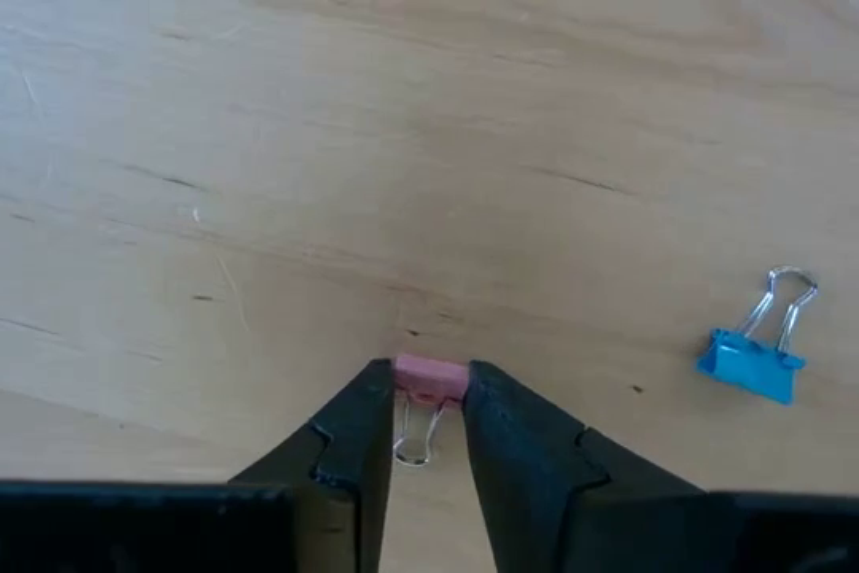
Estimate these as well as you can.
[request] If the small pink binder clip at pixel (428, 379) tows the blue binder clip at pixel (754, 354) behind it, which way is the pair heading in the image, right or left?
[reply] Left
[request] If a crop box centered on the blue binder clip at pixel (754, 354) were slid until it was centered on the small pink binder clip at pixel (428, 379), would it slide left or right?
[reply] Left
